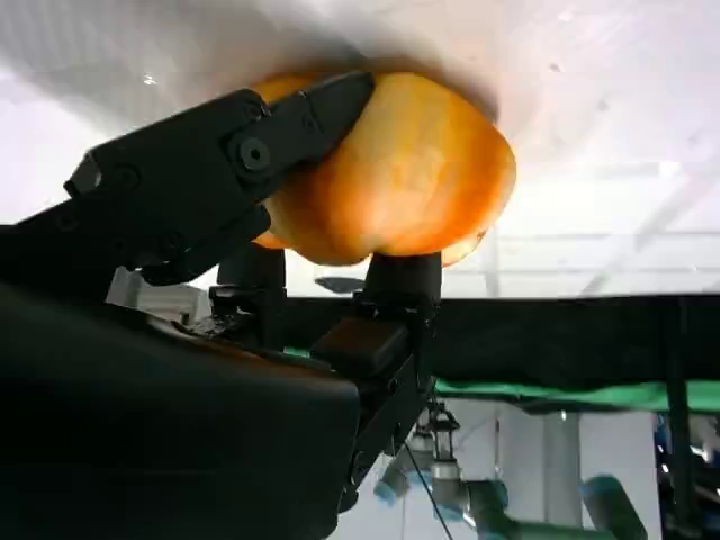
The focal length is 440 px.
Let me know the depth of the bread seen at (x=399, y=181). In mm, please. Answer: 109 mm.
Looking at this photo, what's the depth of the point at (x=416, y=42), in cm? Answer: 11.5 cm.
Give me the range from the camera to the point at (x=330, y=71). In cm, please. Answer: 12.9 cm.
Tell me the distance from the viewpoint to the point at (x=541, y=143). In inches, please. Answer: 6.4 in.
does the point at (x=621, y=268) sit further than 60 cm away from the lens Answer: No.
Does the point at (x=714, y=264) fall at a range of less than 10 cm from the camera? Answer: No.
